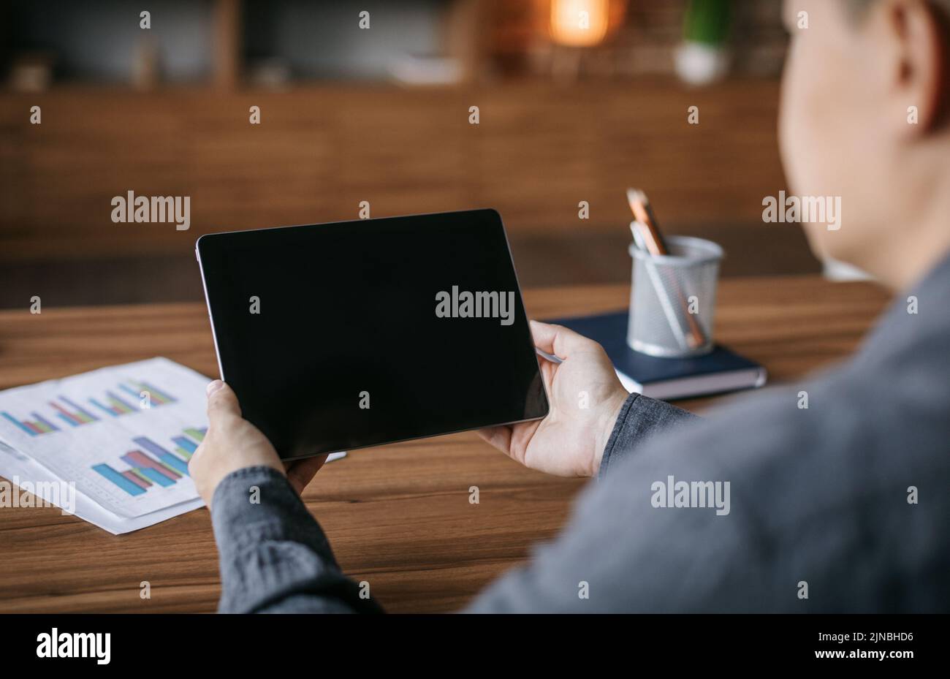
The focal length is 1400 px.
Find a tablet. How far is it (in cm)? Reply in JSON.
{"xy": [373, 329], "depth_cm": 102.1}
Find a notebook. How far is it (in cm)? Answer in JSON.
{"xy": [667, 368], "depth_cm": 122.6}
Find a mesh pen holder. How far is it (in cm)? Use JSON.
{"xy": [674, 298], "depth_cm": 126.0}
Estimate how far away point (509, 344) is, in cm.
106.2
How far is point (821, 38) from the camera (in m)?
0.737
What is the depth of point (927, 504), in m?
0.657
